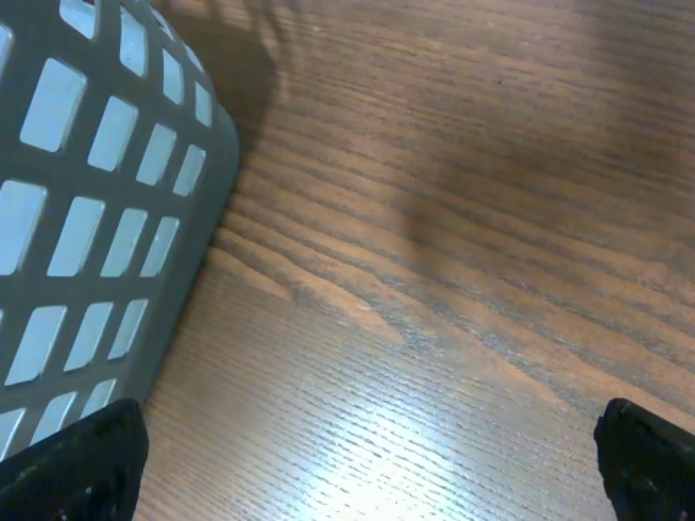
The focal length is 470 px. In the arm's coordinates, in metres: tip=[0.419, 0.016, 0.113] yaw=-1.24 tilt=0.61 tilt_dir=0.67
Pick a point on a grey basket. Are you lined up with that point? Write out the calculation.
Grey basket: at (68, 139)
Spot straight below the gripper: (425, 368)
Gap right in the picture ~ -0.086 m
Gap up in the picture ~ 0.070 m
Picture right, in the arm's axes = (cos(yaw), sin(yaw)) = (cos(-1.24), sin(-1.24)) = (0.325, -0.946)
Picture up, in the arm's axes = (-sin(yaw), cos(yaw)) = (0.946, 0.325)
Move = gap right * picture right + gap up * picture up = -0.086 * (0.325, -0.946) + 0.070 * (0.946, 0.325) = (0.038, 0.104) m
Target = tip + move = (0.419, 0.016) + (0.038, 0.104) = (0.457, 0.120) m
Length of the move = sqrt(0.038**2 + 0.104**2) = 0.111 m
Lined up (within 0.02 m)? 0.111 >= 0.02, so no
